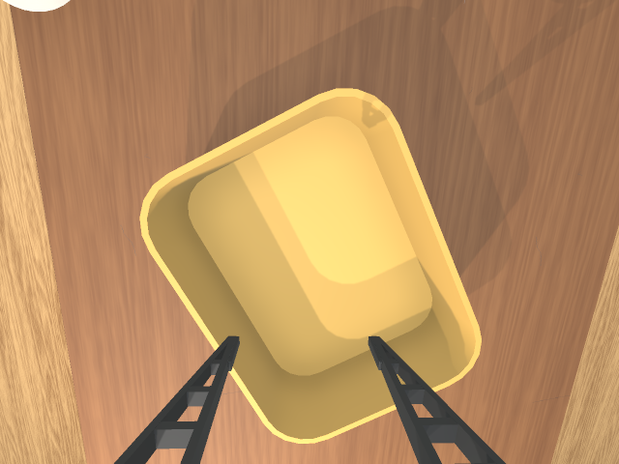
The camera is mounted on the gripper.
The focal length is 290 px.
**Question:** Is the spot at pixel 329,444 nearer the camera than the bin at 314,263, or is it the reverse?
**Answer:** bin at 314,263

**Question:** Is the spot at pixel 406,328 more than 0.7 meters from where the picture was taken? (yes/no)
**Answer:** No.

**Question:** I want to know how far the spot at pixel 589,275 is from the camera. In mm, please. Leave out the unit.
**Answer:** 296

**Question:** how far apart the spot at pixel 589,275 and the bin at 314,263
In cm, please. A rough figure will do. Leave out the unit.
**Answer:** 28

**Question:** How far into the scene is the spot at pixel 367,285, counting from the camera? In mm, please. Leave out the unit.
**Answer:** 285

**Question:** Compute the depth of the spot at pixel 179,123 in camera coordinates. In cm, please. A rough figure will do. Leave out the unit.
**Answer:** 25

